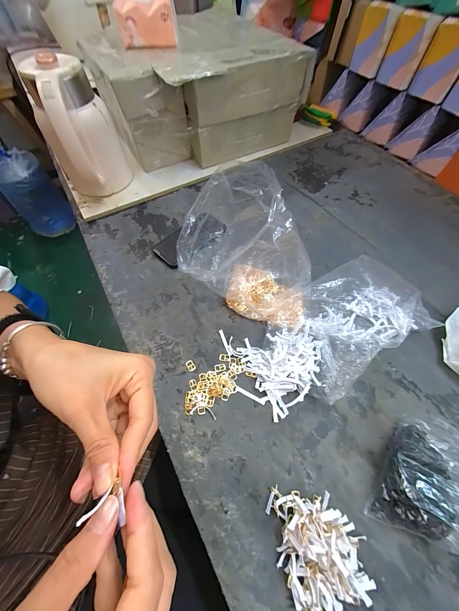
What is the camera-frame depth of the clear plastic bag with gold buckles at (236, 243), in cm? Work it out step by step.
Edge pixels: (256, 161), (255, 320)
True size across the view ≈ 24.7 cm
Size in pixels = √((256 − 255)² + (320 − 161)²) = 159 px
Focal length ≈ 220 px
Distance = focal length × true size / size in pixels = 220 × 24.7 / 159 = 34.2 cm
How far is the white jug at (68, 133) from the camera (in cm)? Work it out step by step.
Edge pixels: (37, 51), (110, 195)
True size across the view ≈ 36.3 cm
Size in pixels = √((110 − 37)² + (195 − 51)²) = 161 px
Distance = focal length × true size / size in pixels = 220 × 36.3 / 161 = 49.6 cm
